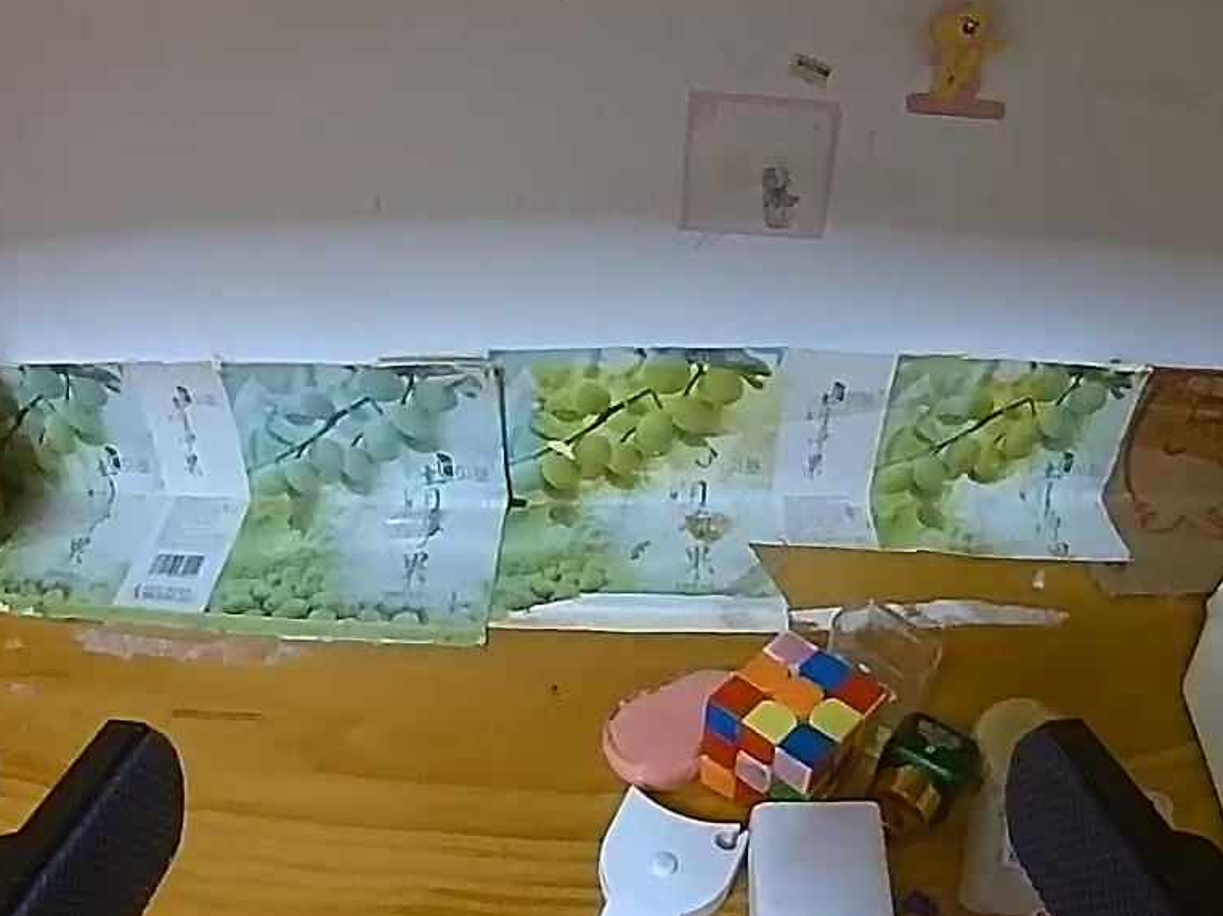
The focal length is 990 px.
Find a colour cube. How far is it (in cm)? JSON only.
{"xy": [784, 722], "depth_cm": 37.7}
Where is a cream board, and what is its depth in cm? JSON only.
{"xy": [345, 64], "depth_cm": 42.3}
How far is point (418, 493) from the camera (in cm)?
56.6
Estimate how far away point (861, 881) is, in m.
0.34
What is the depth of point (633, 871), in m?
0.36
